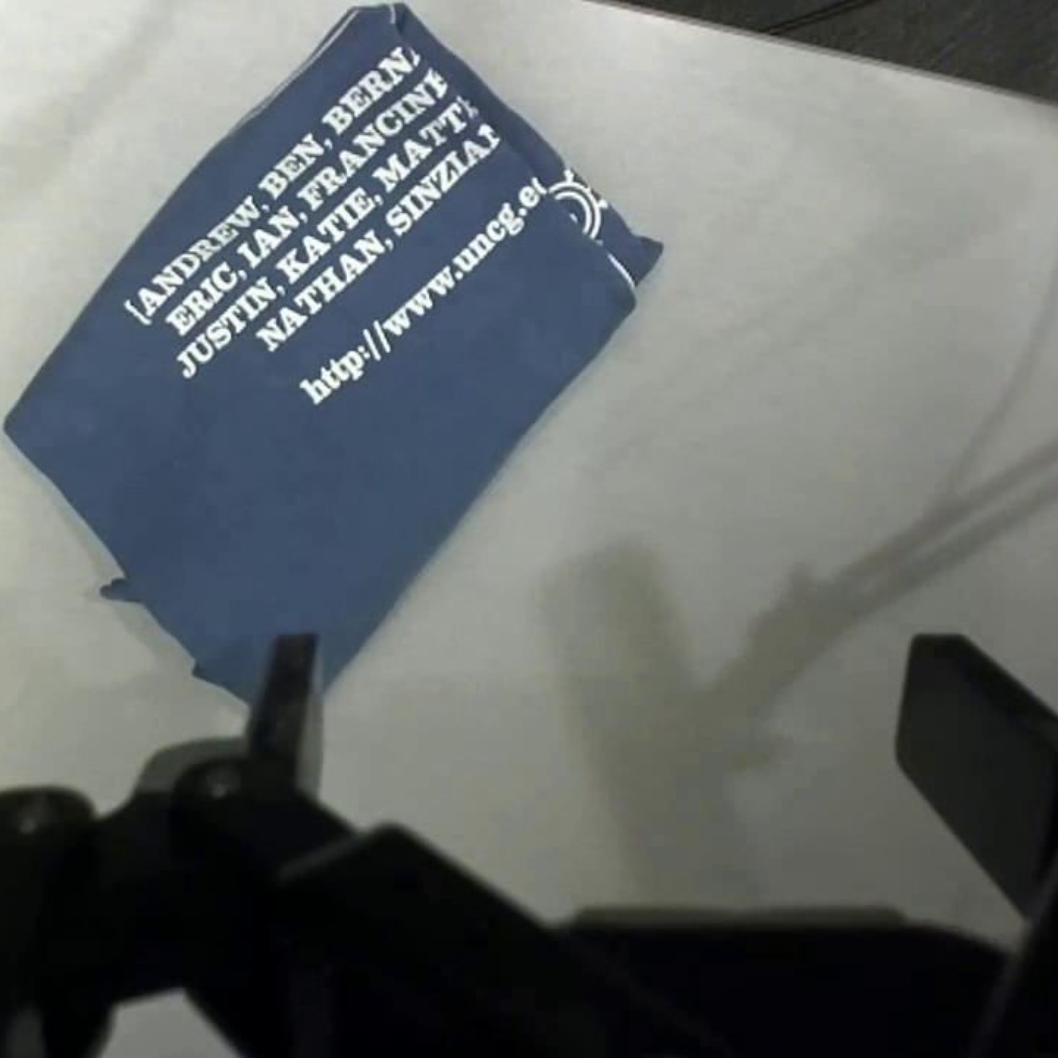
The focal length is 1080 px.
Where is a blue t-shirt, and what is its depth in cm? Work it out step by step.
Position in the image: (291, 485)
Edge pixels: (121, 600), (514, 113)
Apparent size = sqrt((514 - 121)^2 + (600 - 113)^2) = 626 px
Physical size ≈ 27.3 cm
Distance = focal length * physical size / apparent size = 1080 * 27.3 / 626 = 47.1 cm
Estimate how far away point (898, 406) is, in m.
0.51
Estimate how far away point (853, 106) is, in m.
0.47
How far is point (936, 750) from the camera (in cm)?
14.9
